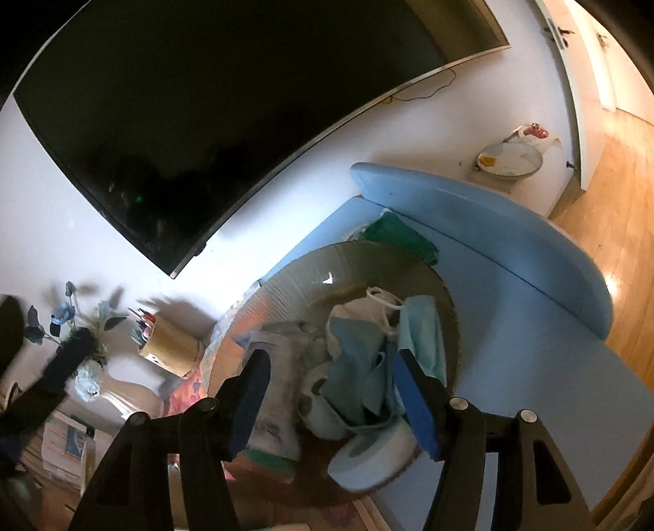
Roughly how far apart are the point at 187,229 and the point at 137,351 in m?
0.37

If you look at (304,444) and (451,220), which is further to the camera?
(451,220)

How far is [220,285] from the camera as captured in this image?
0.47m

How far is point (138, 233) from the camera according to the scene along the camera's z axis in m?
0.27

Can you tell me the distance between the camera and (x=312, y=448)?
0.19 metres

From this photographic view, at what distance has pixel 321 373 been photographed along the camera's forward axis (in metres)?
0.21

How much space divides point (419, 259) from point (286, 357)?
15.3 cm

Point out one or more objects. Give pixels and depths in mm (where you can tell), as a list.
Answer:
- light blue bench (511, 229): 176 mm
- blue cloth (360, 368): 193 mm
- pen holder (171, 351): 402 mm
- wipes packet (277, 392): 211 mm
- flower vase (81, 368)
- white tape roll (368, 458): 135 mm

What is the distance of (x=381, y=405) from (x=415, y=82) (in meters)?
0.46

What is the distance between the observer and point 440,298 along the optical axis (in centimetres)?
18.2

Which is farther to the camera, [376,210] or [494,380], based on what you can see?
[376,210]

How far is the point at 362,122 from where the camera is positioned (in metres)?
0.40

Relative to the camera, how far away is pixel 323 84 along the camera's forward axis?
0.26 meters

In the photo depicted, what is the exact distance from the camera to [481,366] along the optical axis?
0.19 meters

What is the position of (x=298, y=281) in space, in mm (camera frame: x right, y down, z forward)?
(-38, -10, 313)

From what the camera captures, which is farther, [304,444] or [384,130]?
[384,130]

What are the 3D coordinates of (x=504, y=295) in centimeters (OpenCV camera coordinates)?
(17.7, 0.6, 21.0)

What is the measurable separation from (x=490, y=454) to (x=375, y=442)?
10.3 centimetres
